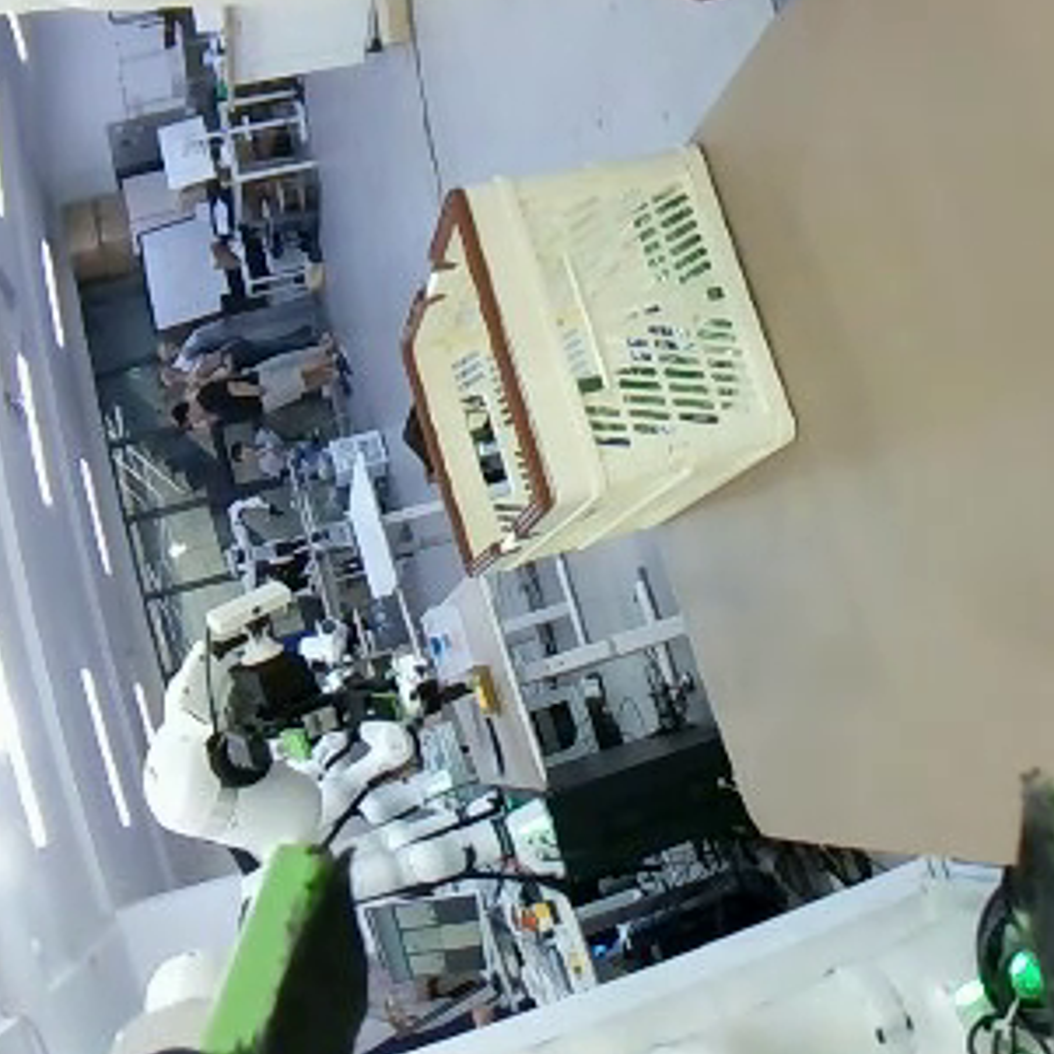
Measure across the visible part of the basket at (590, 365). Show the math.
Actual span ≈ 28.4 cm
Edges: (532, 179), (639, 527)
Apparent span = √((639 − 532)² + (527 − 179)²) = 364 px
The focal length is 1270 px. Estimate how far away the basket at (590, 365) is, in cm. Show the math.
Distance from the camera = focal length × actual span / apparent span = 1270 × 28.4 / 364 = 99.1 cm
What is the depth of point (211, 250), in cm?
537.1
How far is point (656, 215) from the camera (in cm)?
95.9
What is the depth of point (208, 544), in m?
5.413
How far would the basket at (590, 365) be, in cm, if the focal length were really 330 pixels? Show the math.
Distance from the camera = focal length × actual span / apparent span = 330 × 28.4 / 364 = 25.7 cm
